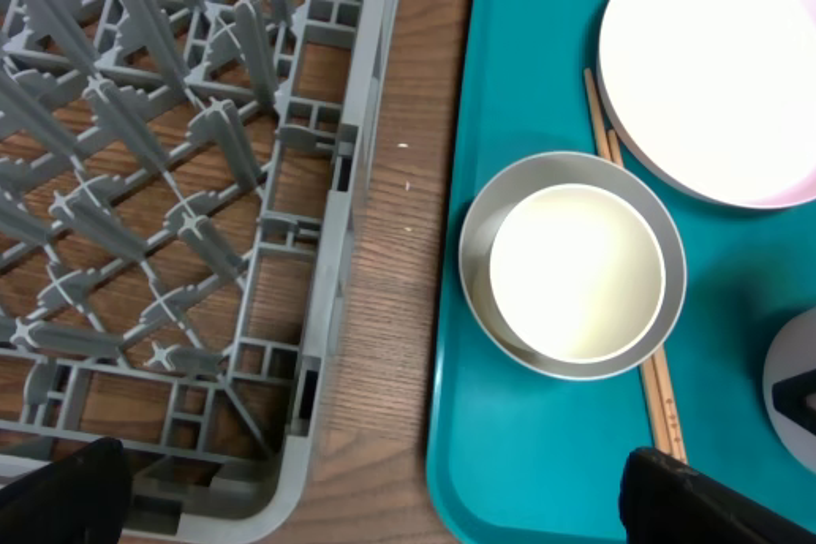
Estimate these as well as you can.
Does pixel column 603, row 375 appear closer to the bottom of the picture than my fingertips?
no
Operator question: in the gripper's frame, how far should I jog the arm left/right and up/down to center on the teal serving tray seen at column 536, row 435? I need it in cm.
right: 9.1 centimetres, down: 13.3 centimetres
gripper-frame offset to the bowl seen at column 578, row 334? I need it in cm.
right: 8.5 centimetres, down: 4.1 centimetres, forward: 11.4 centimetres
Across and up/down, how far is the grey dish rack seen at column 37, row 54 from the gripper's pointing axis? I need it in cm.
left: 19.3 centimetres, up: 6.3 centimetres
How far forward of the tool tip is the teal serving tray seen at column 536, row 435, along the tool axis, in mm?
roughly 155 millimetres
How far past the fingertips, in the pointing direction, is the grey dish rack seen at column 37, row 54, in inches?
roughly 9.7 inches
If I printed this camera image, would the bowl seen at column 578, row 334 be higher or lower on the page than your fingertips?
higher
